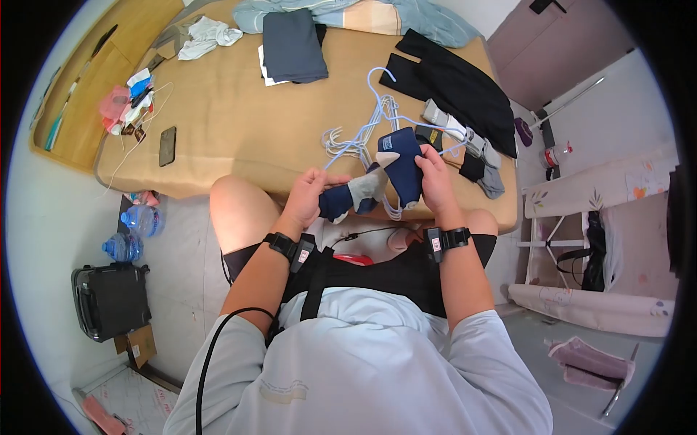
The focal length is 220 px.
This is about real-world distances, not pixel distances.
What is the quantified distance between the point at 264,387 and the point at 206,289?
946 millimetres

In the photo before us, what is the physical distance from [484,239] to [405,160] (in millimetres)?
333

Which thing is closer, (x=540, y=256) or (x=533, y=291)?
(x=533, y=291)

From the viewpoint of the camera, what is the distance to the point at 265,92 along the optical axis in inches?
24.70

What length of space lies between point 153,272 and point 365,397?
1.280 m

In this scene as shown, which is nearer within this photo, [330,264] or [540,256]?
[330,264]

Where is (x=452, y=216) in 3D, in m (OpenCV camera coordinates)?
(0.208, -0.009, 0.394)

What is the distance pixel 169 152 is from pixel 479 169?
1.049 meters

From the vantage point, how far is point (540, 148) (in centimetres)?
111.8

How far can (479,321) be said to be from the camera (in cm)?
31.9

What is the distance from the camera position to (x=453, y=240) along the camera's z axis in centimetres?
39.0

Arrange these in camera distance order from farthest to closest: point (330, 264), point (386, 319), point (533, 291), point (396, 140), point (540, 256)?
1. point (540, 256)
2. point (533, 291)
3. point (330, 264)
4. point (396, 140)
5. point (386, 319)

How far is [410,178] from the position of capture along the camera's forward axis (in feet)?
1.374

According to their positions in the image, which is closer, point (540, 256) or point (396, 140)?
point (396, 140)

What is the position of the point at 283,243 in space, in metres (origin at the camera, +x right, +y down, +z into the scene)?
(-0.119, 0.043, 0.421)

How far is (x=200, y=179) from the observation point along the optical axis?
595 mm

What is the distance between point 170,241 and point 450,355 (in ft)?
4.203

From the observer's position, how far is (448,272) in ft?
1.288

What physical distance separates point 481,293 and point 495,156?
0.547 m

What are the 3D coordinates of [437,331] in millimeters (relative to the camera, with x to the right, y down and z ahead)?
(213, 252, 432)

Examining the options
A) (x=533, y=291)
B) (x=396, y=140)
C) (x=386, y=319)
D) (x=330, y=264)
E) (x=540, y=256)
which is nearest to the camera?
(x=386, y=319)

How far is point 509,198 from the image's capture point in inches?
25.43

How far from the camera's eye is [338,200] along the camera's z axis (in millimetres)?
478
